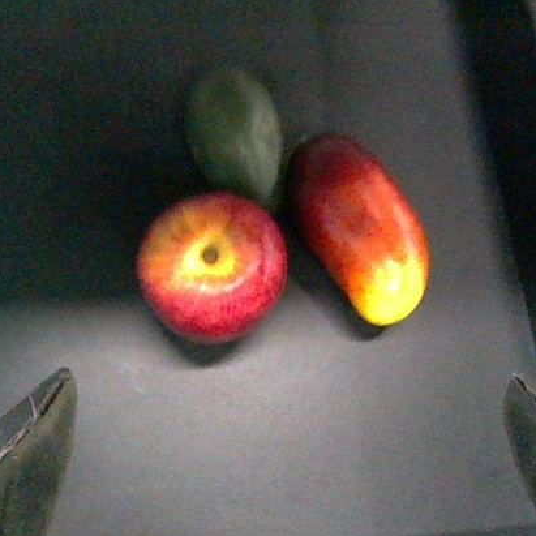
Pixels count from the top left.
The off-center distance of the apple from the gripper centerline is 1 in left.
In the pointing direction, the distance still to close between the jaws and the dark green oval fruit is 9 in.
Compared with the jaws, the dark green oval fruit is off to the left.
In the pointing direction, the distance still to close between the jaws and the apple is 6 in.
